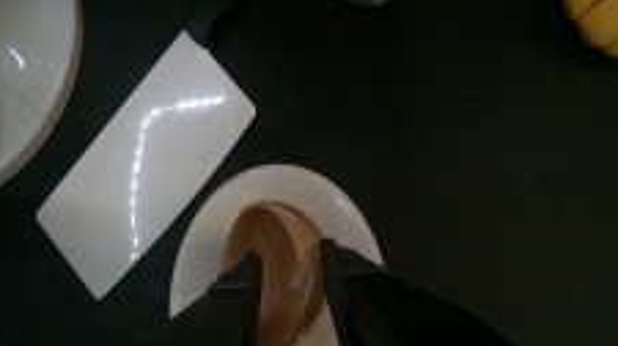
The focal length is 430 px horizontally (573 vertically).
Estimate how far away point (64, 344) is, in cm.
22.1
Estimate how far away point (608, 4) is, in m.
0.241
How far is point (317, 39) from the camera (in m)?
0.259
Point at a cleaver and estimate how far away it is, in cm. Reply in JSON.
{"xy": [185, 116], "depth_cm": 24.4}
